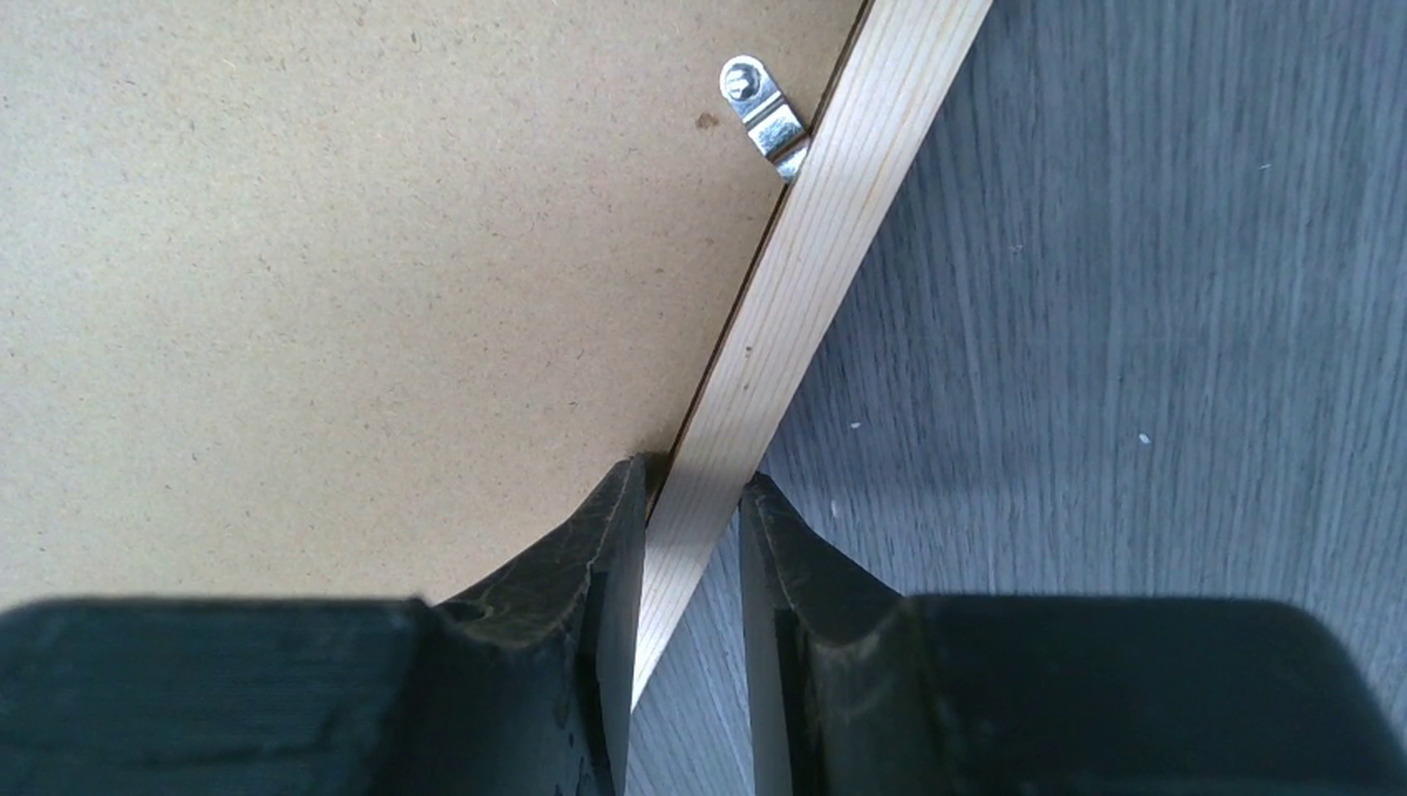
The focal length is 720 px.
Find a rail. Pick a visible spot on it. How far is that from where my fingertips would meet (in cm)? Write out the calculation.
Where the fingertips would meet: pixel (692, 482), depth: about 14.9 cm
Rail: pixel (828, 214), depth: about 11.4 cm
Ahead = object depth - fingertip depth = 11.4 - 14.9 = -3.5 cm
Right of the fingertips: about 2.2 cm
Down from the fingertips: about -4.6 cm
Total distance = sqrt(ahead^2 + right^2 + down^2) = sqrt((-3.5)^2 + 2.2^2 + (-4.6)^2) = 6.2 cm
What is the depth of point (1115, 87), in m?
0.115
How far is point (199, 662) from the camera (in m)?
0.032
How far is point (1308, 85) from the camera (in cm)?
11.2
